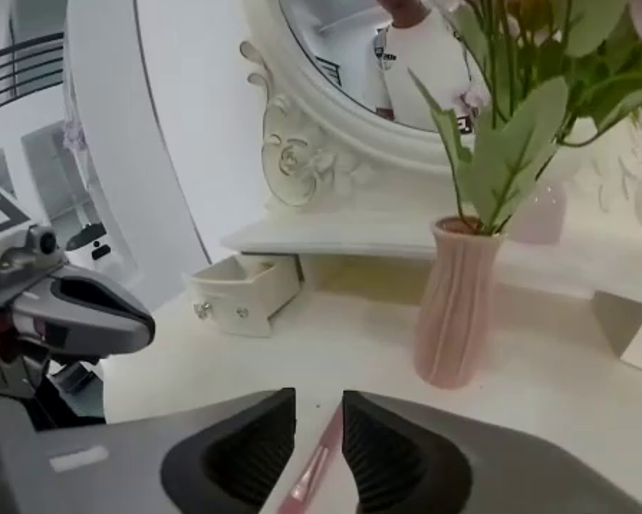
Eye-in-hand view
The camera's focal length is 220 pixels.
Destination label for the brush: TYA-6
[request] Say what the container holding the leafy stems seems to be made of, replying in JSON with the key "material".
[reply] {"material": "ceramic"}
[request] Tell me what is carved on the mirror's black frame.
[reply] The frame is white, with floral scrollwork.
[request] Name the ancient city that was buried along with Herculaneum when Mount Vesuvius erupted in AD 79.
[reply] The city was Pompeii.
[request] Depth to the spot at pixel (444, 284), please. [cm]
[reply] 13
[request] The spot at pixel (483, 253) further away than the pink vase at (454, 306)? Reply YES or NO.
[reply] NO
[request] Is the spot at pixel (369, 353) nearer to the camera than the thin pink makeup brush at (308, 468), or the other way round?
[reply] thin pink makeup brush at (308, 468)
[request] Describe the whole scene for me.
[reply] A white vanity table with an ornate framed mirror holds a pink vase of leafy green stems and has a small drawer pulled open. A slim pink brush-like item lies on the tabletop near the dark gripper fingers at the bottom. Part of another robotic device is visible on the left.
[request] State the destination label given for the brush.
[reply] The brush's destination label is TYA-6.
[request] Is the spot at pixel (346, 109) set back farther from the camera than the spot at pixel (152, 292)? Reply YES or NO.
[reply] NO
